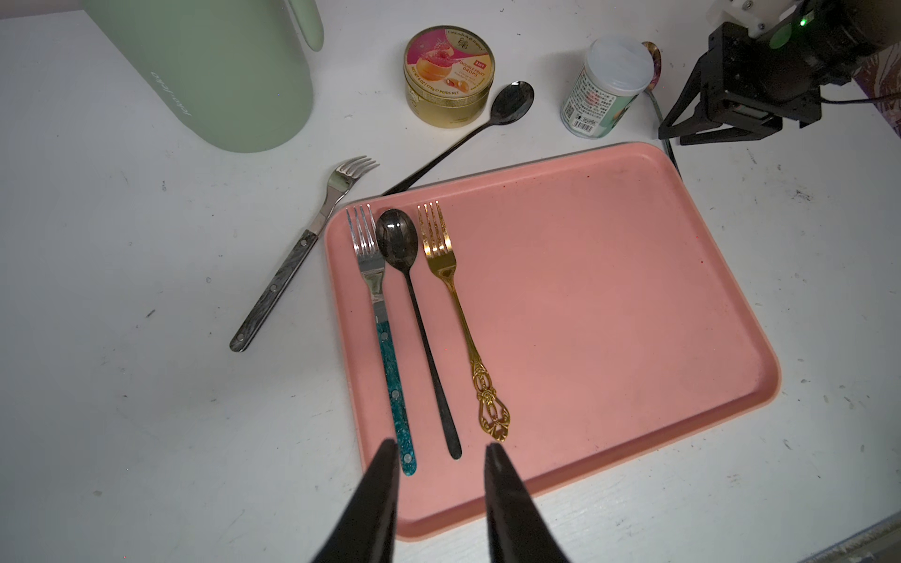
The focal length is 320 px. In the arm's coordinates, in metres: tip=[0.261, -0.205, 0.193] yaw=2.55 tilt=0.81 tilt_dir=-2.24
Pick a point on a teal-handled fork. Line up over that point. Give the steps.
Teal-handled fork: pixel (371, 272)
Where the gripper would land: (426, 414)
Gap right in the image ~ -0.053 m
Gap up in the image ~ 0.114 m
Image right, in the arm's axes = (cos(yaw), sin(yaw)) = (cos(2.55), sin(2.55)) = (-0.830, 0.558)
Image up, in the arm's axes = (-sin(yaw), cos(yaw)) = (-0.558, -0.830)
Move = gap right * image right + gap up * image up = -0.053 * (-0.830, 0.558) + 0.114 * (-0.558, -0.830) = (-0.020, -0.124) m
Goal = tip + move = (0.261, -0.205) + (-0.020, -0.124) = (0.241, -0.329) m
Distance to move = sqrt((-0.020)**2 + (-0.124)**2) = 0.126 m
Lined up before moving (within 0.02 m)? 0.126 >= 0.02, so no
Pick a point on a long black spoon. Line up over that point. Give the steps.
Long black spoon: pixel (512, 103)
Where the gripper would land: (426, 414)
Gap right in the image ~ 0.089 m
Gap up in the image ~ 0.300 m
Image right, in the arm's axes = (cos(yaw), sin(yaw)) = (cos(2.55), sin(2.55)) = (-0.830, 0.558)
Image up, in the arm's axes = (-sin(yaw), cos(yaw)) = (-0.558, -0.830)
Move = gap right * image right + gap up * image up = 0.089 * (-0.830, 0.558) + 0.300 * (-0.558, -0.830) = (-0.241, -0.199) m
Goal = tip + move = (0.261, -0.205) + (-0.241, -0.199) = (0.020, -0.404) m
Distance to move = sqrt((-0.241)**2 + (-0.199)**2) = 0.313 m
Lined up before moving (within 0.02 m)? 0.313 >= 0.02, so no
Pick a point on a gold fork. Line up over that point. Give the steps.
Gold fork: pixel (441, 258)
Where the gripper would land: (426, 414)
Gap right in the image ~ 0.011 m
Gap up in the image ~ 0.130 m
Image right, in the arm's axes = (cos(yaw), sin(yaw)) = (cos(2.55), sin(2.55)) = (-0.830, 0.558)
Image up, in the arm's axes = (-sin(yaw), cos(yaw)) = (-0.558, -0.830)
Move = gap right * image right + gap up * image up = 0.011 * (-0.830, 0.558) + 0.130 * (-0.558, -0.830) = (-0.082, -0.102) m
Goal = tip + move = (0.261, -0.205) + (-0.082, -0.102) = (0.179, -0.307) m
Distance to move = sqrt((-0.082)**2 + (-0.102)**2) = 0.131 m
Lined up before moving (within 0.02 m)? 0.131 >= 0.02, so no
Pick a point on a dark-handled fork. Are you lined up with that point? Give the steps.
Dark-handled fork: pixel (293, 262)
Where the gripper would land: (426, 414)
Gap right in the image ~ -0.124 m
Gap up in the image ~ 0.119 m
Image right, in the arm's axes = (cos(yaw), sin(yaw)) = (cos(2.55), sin(2.55)) = (-0.830, 0.558)
Image up, in the arm's axes = (-sin(yaw), cos(yaw)) = (-0.558, -0.830)
Move = gap right * image right + gap up * image up = -0.124 * (-0.830, 0.558) + 0.119 * (-0.558, -0.830) = (0.037, -0.168) m
Goal = tip + move = (0.261, -0.205) + (0.037, -0.168) = (0.298, -0.373) m
Distance to move = sqrt(0.037**2 + (-0.168)**2) = 0.172 m
Lined up (within 0.02 m)? 0.172 >= 0.02, so no
